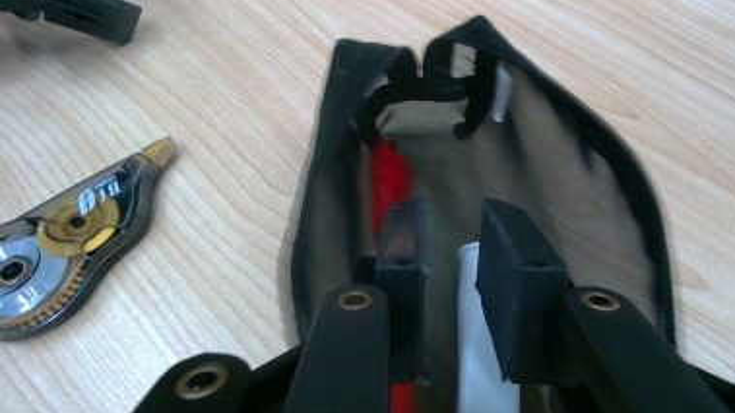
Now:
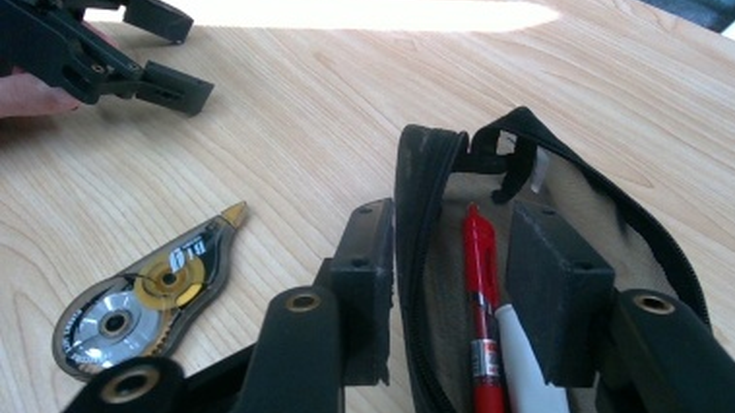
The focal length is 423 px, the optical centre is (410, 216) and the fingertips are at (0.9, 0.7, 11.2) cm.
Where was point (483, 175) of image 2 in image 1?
[441, 104]
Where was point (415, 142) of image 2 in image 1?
[347, 59]
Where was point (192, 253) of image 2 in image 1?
[105, 193]
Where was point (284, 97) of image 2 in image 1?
[226, 24]
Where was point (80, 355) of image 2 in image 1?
out of view
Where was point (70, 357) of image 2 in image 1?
out of view
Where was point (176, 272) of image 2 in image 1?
[85, 215]
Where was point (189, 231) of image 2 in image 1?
[102, 170]
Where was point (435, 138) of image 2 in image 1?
[368, 53]
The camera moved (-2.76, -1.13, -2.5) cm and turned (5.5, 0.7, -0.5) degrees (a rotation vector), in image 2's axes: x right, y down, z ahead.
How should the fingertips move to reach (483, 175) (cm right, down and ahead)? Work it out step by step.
Same point in image 1: (441, 104)
Lens distortion: small
Without the rotation = (441, 104) rotated by (-5.5, -0.7, 0.5) degrees = (436, 147)
Disparity in x = 436 - 483 = -47 px
Pixels from centre = 436 - 410 = 26 px
Depth = (focal length * move right - pixels from centre * move ahead) / disparity = (423 * (-2.76) - 26 * (-2.5)) / (-47) = (-1167.48 - (-65)) / (-47) = -1102.48 / (-47) = 23.5 cm
Right of the camera = (x - centre x) * depth / focal length = (483 - 410) * 23.5 / 423 = 4.1 cm
Down from the camera = (y - centre y) * depth / focal length = (175 - 216) * 23.5 / 423 = -2.3 cm
Offset = (right, down, depth) - fingertips = (4.1, -2.3, 23.5) - (0.9, 0.7, 11.2) = (3.2, -3.0, 12.3) cm
Between the fingers? no
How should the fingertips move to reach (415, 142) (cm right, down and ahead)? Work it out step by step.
Same point in image 1: (347, 59)
Lens distortion: small
Without the rotation = (347, 59) rotated by (-5.5, -0.7, 0.5) degrees = (345, 103)
Disparity in x = 345 - 415 = -70 px
Pixels from centre = 345 - 410 = -65 px
Depth = (focal length * move right - pixels from centre * move ahead) / disparity = (423 * (-2.76) - (-65) * (-2.5)) / (-70) = (-1167.48 - 162.5) / (-70) = -1329.98 / (-70) = 19.0 cm
Right of the camera = (x - centre x) * depth / focal length = (415 - 410) * 19.0 / 423 = 0.2 cm
Down from the camera = (y - centre y) * depth / focal length = (142 - 216) * 19.0 / 423 = -3.3 cm
Offset = (right, down, depth) - fingertips = (0.2, -3.3, 19.0) - (0.9, 0.7, 11.2) = (-0.7, -4.0, 7.8) cm
Between the fingers? no
